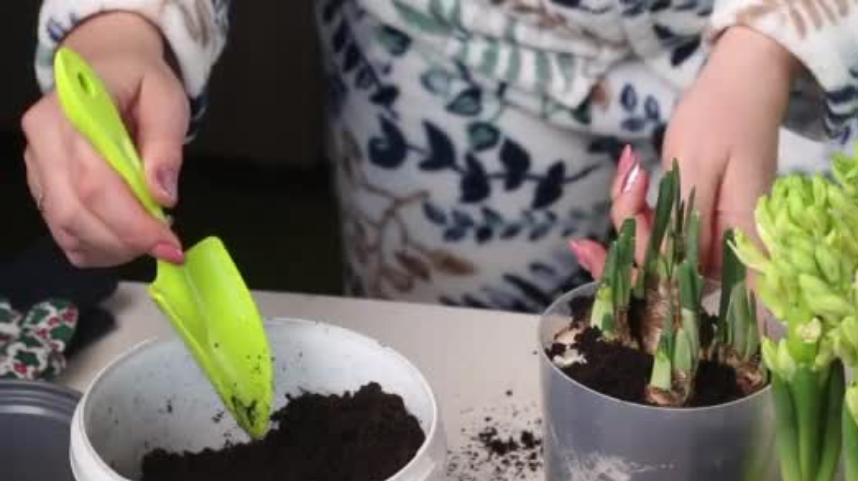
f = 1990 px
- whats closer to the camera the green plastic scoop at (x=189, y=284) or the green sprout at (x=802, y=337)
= green sprout
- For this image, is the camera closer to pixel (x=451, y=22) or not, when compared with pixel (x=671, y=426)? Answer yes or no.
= No.
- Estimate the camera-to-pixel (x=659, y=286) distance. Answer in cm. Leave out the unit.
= 96.9
